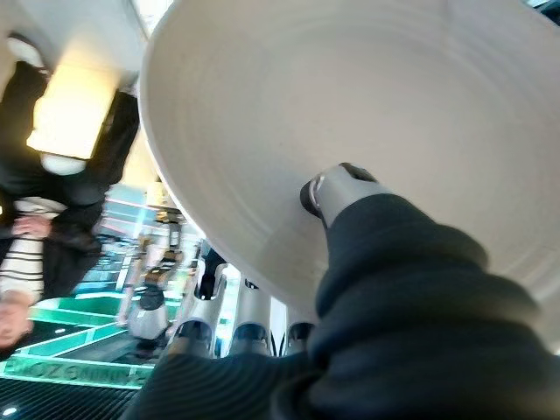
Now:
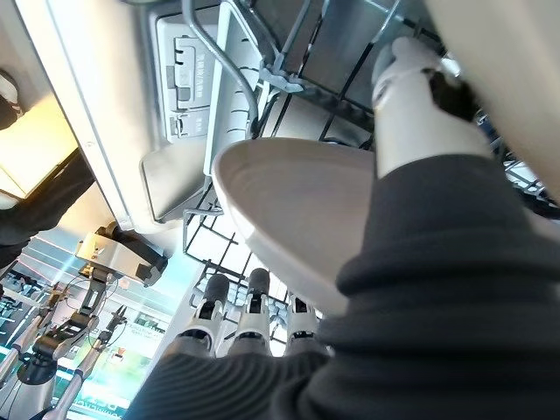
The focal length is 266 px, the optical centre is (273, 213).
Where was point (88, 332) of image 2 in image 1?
[179, 265]
